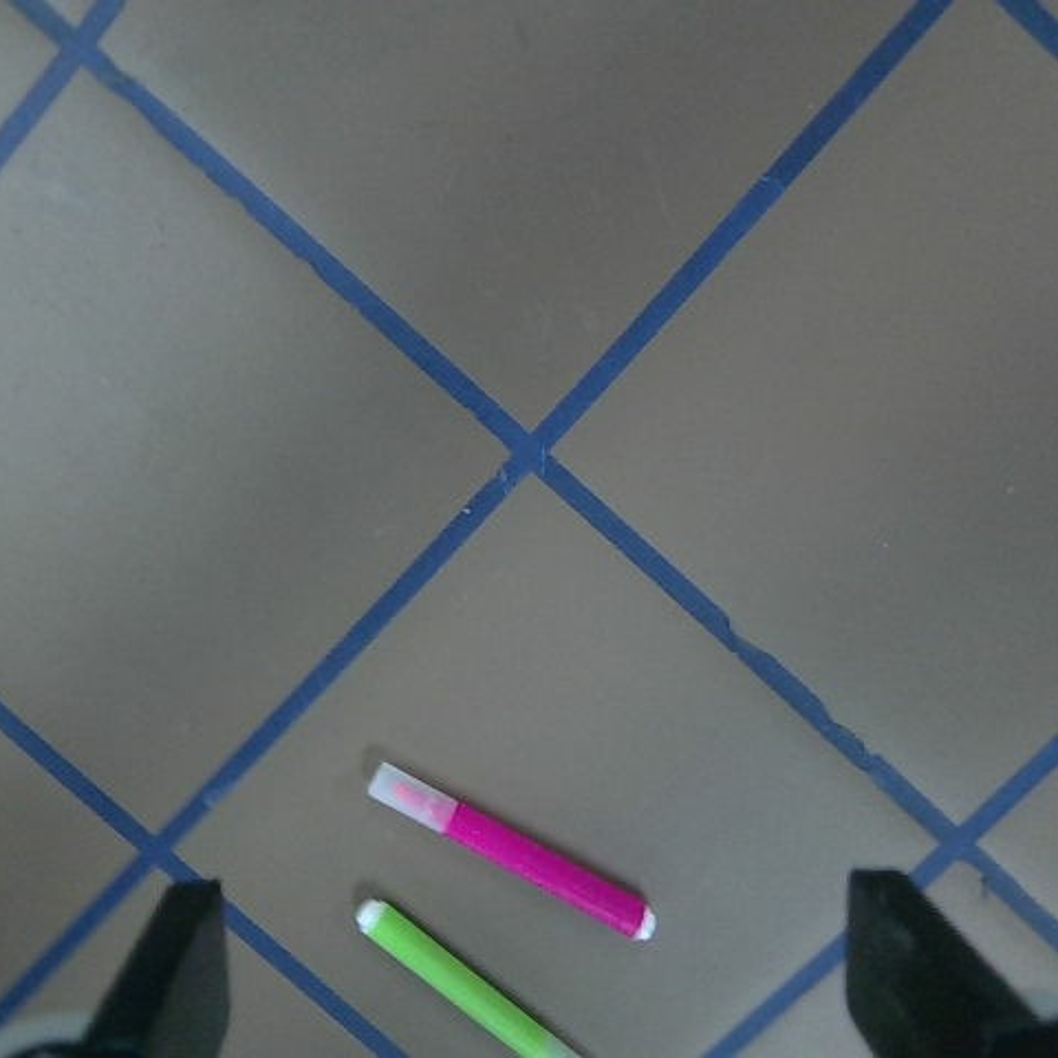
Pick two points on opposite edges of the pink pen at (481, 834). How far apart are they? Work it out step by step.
Physical size ≈ 13.2 cm
Edges: (373, 777), (653, 926)
Apparent size = √((653 - 373)² + (926 - 777)²) = 317 px
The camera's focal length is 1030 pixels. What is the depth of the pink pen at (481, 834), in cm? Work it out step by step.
Depth = focal length × physical size / apparent size = 1030 × 13.2 / 317 = 42.9 cm
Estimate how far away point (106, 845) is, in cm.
45.3
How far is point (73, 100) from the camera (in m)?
0.403
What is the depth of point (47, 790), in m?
0.451
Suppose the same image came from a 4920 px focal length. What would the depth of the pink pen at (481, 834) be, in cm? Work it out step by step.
Depth = focal length × physical size / apparent size = 4920 × 13.2 / 317 = 204.9 cm
